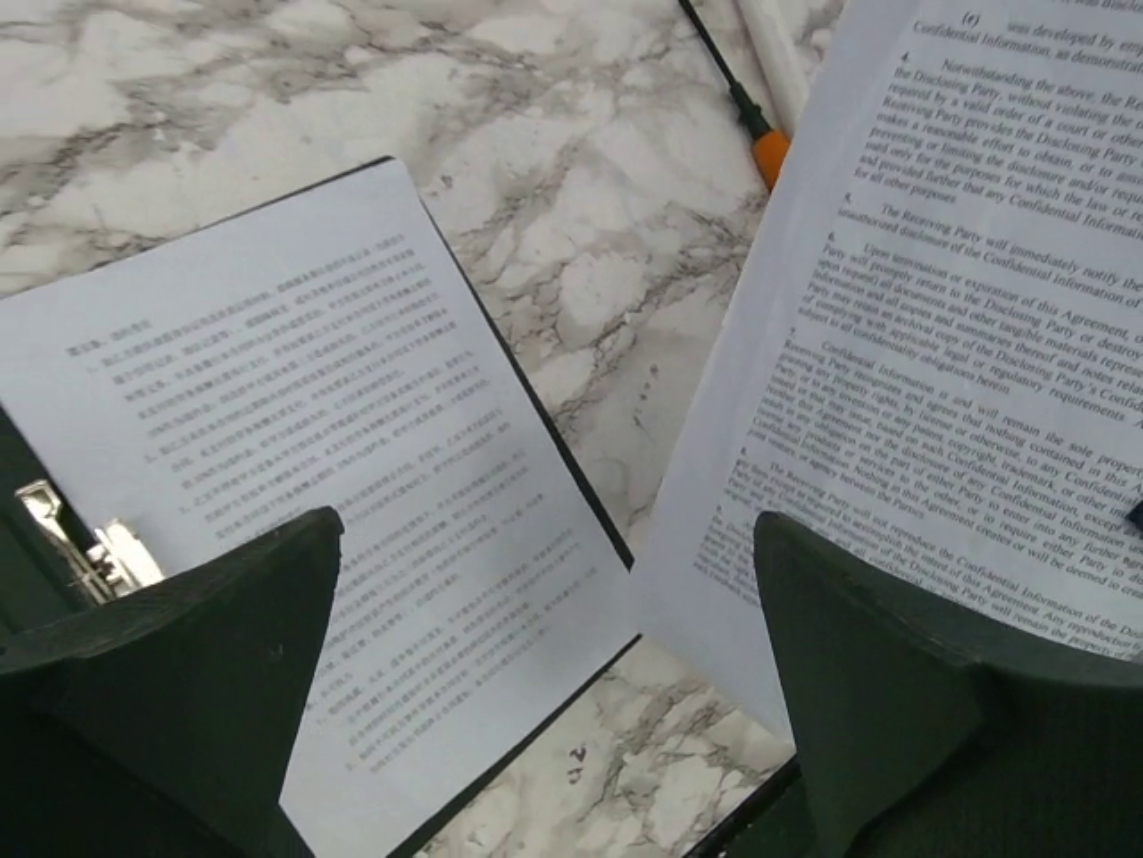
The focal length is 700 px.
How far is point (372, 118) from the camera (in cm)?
37.2
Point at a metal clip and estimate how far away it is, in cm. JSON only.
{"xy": [116, 567], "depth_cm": 28.7}
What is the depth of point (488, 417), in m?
0.38
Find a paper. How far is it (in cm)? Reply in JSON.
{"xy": [295, 358], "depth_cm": 33.9}
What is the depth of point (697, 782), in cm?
42.7
